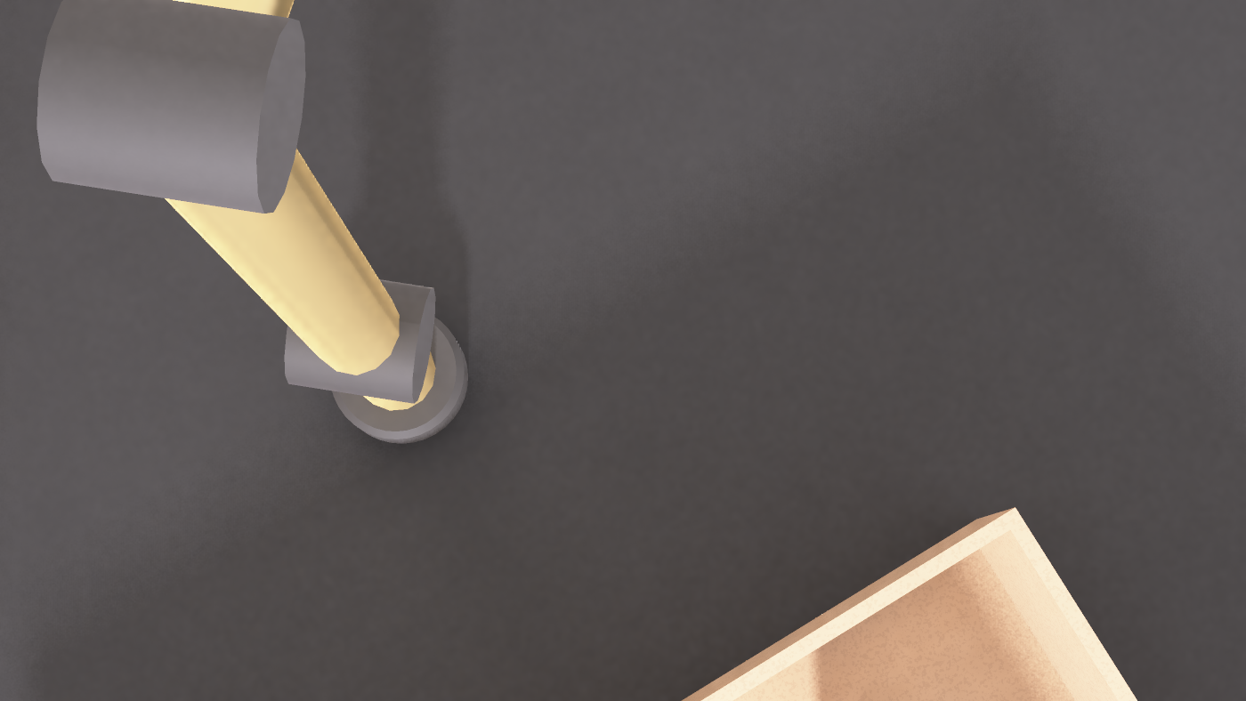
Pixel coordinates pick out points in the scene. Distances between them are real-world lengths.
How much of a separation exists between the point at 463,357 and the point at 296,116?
0.545 metres

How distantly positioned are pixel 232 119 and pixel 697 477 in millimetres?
634

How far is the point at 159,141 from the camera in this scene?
566mm

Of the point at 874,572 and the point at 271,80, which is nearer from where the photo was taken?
the point at 271,80

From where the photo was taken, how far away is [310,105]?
119.3 centimetres

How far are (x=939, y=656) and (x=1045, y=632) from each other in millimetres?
66

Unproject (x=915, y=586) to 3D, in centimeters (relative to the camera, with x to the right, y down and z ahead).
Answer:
(14.8, 11.9, 103.5)

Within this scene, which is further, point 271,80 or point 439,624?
point 439,624

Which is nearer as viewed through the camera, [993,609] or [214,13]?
[214,13]

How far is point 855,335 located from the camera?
3.849 ft

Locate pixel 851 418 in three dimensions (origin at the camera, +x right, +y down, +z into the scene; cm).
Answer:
(13.0, 3.9, 116.7)

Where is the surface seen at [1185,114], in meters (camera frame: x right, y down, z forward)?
(0.326, -0.137, 1.189)

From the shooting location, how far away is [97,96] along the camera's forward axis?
0.563 meters

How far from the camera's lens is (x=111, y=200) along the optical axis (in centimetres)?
118.7

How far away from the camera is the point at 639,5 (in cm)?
120.0

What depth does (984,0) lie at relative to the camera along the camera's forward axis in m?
1.199

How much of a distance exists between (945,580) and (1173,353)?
185 mm

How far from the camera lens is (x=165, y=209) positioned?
1.186 m

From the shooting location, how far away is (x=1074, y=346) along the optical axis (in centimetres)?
117.1

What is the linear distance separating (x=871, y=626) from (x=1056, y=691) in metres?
0.109

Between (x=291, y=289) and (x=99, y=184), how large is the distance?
0.601 ft
